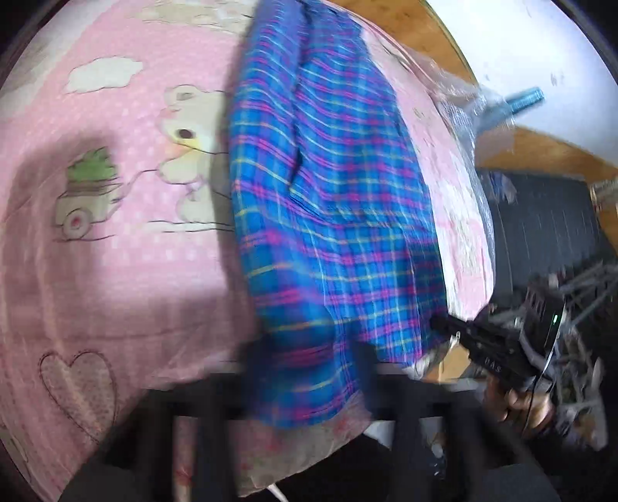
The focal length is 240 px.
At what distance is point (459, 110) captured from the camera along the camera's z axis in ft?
2.318

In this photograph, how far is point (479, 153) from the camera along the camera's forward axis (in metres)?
0.914

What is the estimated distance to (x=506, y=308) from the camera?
1323mm

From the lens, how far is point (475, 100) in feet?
2.159
